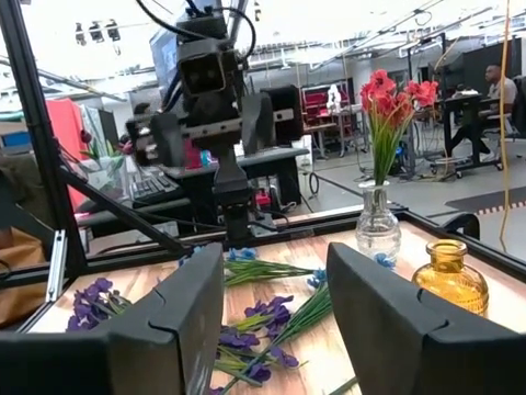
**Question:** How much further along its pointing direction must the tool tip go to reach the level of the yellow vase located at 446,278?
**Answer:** 18.0 centimeters

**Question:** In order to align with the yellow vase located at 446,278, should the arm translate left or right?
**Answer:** right

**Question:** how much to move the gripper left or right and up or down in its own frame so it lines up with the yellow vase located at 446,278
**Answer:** 17.5 centimeters to the right and 12.5 centimeters down

